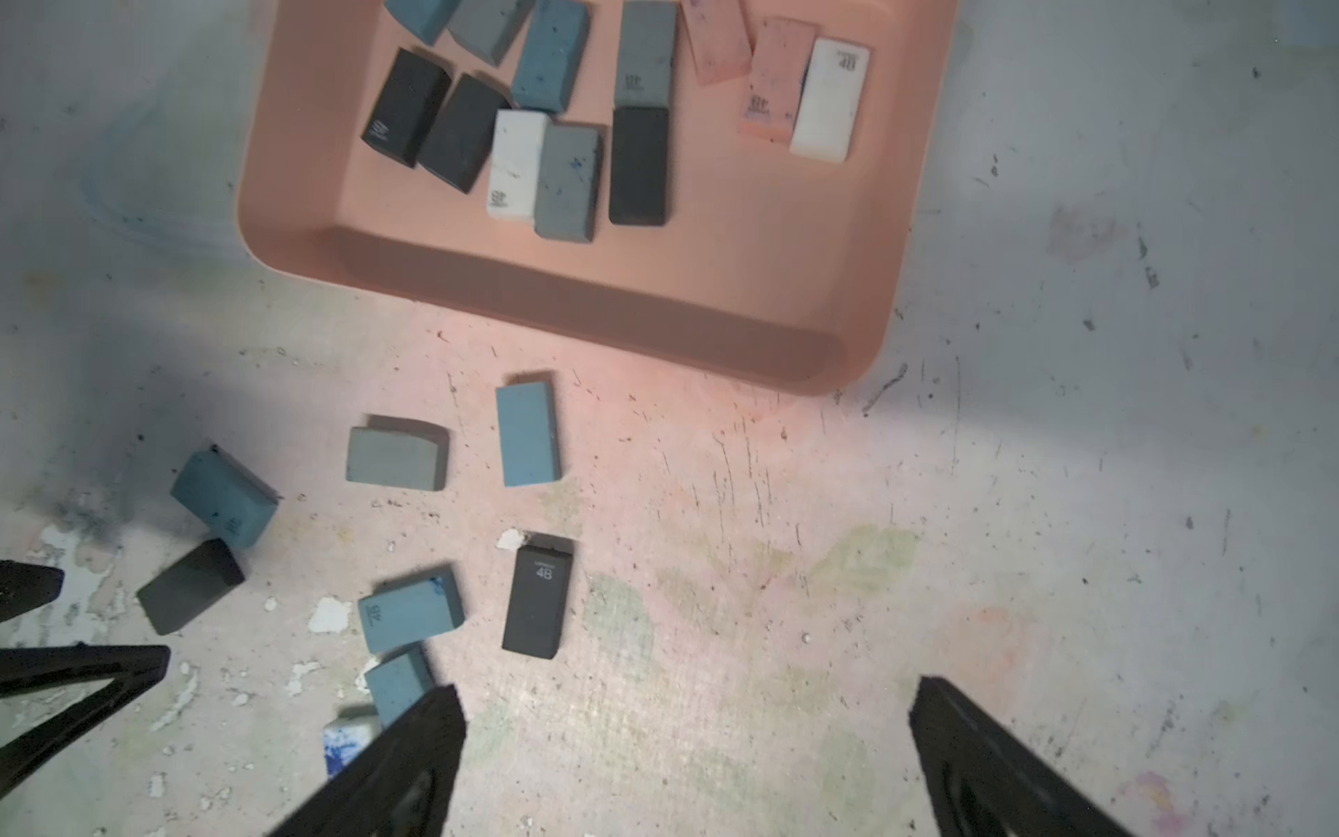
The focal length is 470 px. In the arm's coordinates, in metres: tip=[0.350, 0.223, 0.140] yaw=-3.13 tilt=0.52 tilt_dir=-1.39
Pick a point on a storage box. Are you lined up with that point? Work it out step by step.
Storage box: pixel (580, 304)
Spot straight below the gripper: (701, 561)
Gap right in the picture ≈ -0.059 m
Gap up in the picture ≈ 0.114 m
Picture right, in the arm's axes = (cos(yaw), sin(yaw)) = (cos(-3.13), sin(-3.13)) = (-1.000, -0.012)
Picture up, in the arm's axes = (-sin(yaw), cos(yaw)) = (0.012, -1.000)
Move = gap right * picture right + gap up * picture up = -0.059 * (-1.000, -0.012) + 0.114 * (0.012, -1.000) = (0.060, -0.113) m
Target = tip + move = (0.350, 0.223) + (0.060, -0.113) = (0.410, 0.110) m
Distance to move = sqrt(0.060^2 + (-0.113)^2) = 0.128 m
Lined up (within 0.02 m)? 0.128 >= 0.02, so no
